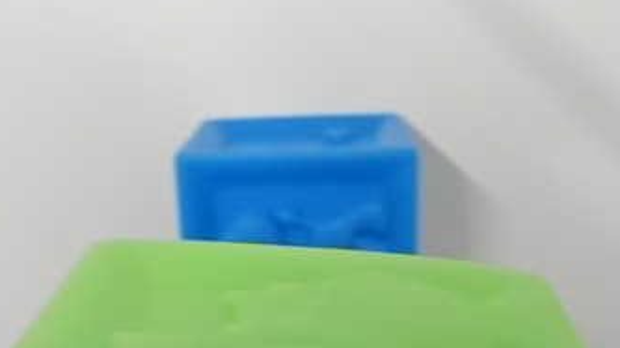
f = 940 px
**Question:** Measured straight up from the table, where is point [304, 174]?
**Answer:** 2.0 inches

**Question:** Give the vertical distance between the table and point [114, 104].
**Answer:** 0.0 inches

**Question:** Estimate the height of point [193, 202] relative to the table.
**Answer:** 2.1 inches

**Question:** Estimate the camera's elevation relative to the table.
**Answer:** 10.1 inches

